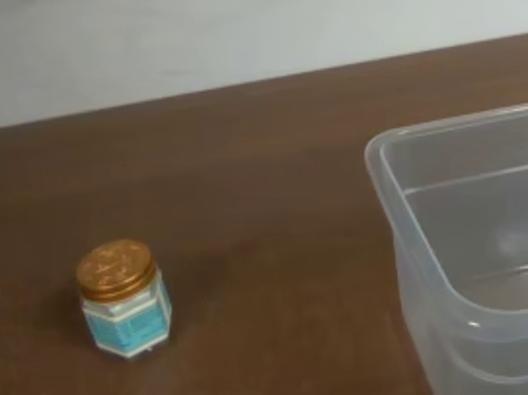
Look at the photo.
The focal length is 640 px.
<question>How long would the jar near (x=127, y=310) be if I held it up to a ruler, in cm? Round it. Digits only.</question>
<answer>6</answer>
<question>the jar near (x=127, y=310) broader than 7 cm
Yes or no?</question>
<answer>no</answer>
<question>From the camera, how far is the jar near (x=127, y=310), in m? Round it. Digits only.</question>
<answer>0.32</answer>
